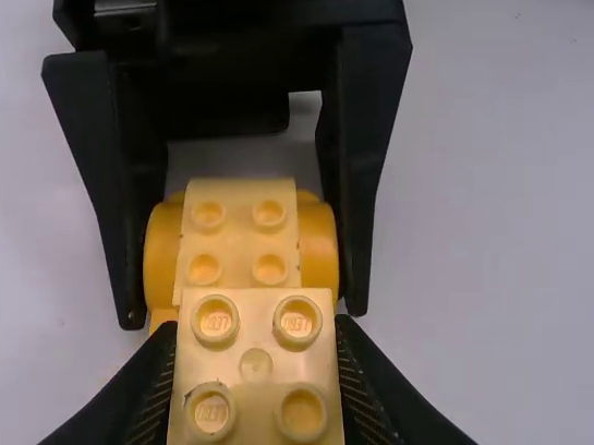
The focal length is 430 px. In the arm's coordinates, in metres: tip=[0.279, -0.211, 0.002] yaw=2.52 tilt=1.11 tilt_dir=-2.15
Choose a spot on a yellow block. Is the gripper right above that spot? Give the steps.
Yellow block: pixel (256, 401)
Where the gripper would land: (256, 341)
Gap right in the image ≈ -0.001 m
Gap up in the image ≈ -0.013 m
Image right, in the arm's axes = (cos(yaw), sin(yaw)) = (cos(2.52), sin(2.52)) = (-0.813, 0.582)
Image up, in the arm's axes = (-sin(yaw), cos(yaw)) = (-0.582, -0.813)
Move = gap right × image right + gap up × image up = -0.001 × (-0.813, 0.582) + (-0.013) × (-0.582, -0.813) = (0.008, 0.010) m
Goal = tip + move = (0.279, -0.211) + (0.008, 0.010) = (0.287, -0.201) m
Distance to move = √(0.008² + 0.010²) = 0.013 m
Lined up (within 0.02 m)? 0.013 < 0.02, so yes
